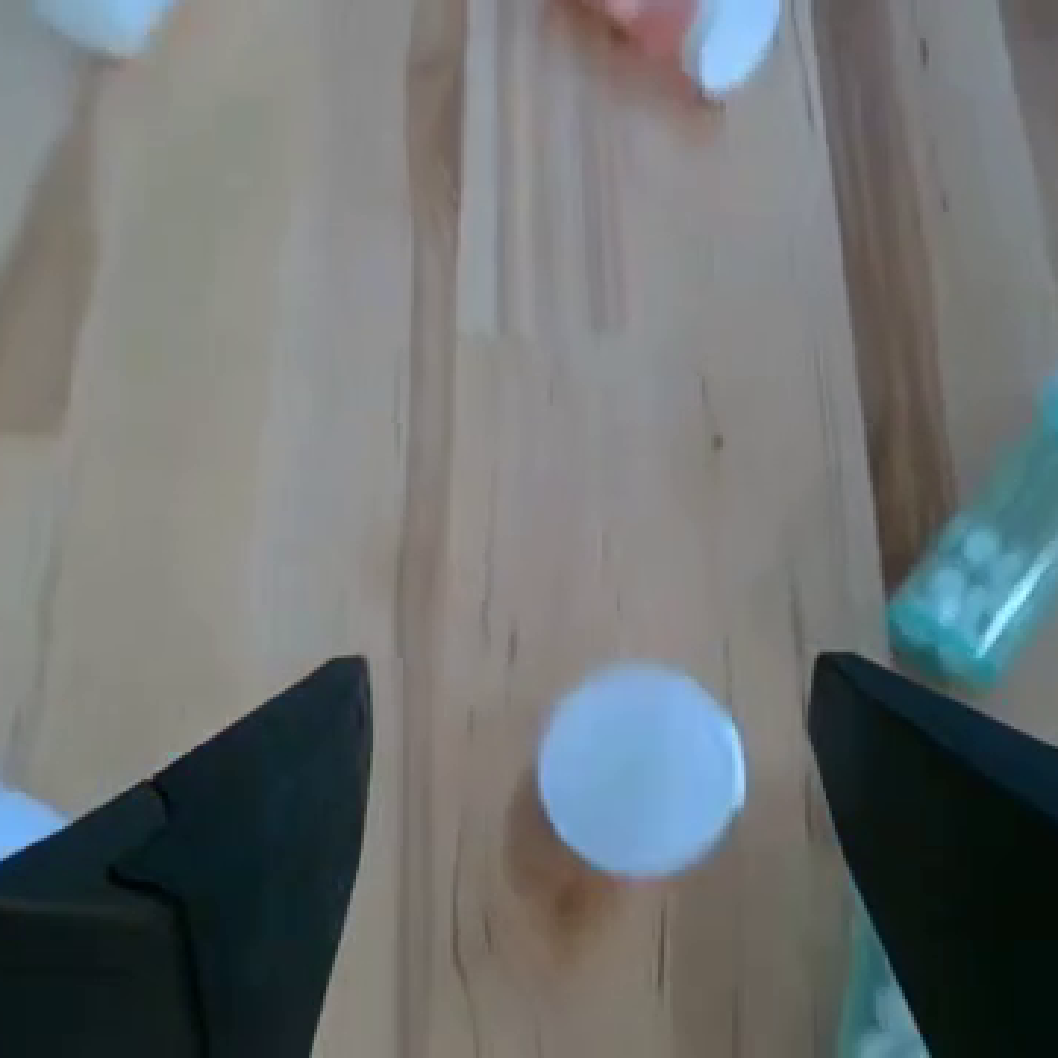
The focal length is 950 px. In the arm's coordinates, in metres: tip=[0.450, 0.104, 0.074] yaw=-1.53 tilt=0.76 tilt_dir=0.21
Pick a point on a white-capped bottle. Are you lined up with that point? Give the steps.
White-capped bottle: at (642, 771)
Spot straight below the gripper: (616, 725)
Error right in the picture: about 0.003 m
Error up in the picture: about -0.006 m
Picture right, in the arm's axes = (cos(yaw), sin(yaw)) = (cos(-1.53), sin(-1.53)) = (0.041, -0.999)
Picture up, in the arm's axes = (-sin(yaw), cos(yaw)) = (0.999, 0.041)
Move = error right * picture right + error up * picture up = 0.003 * (0.041, -0.999) + (-0.006) * (0.999, 0.041) = (-0.006, -0.003) m
Goal = tip + move = (0.450, 0.104) + (-0.006, -0.003) = (0.444, 0.101) m
Distance to move = sqrt((-0.006)^2 + (-0.003)^2) = 0.007 m
Lined up (within 0.02 m)? 0.007 < 0.02, so yes
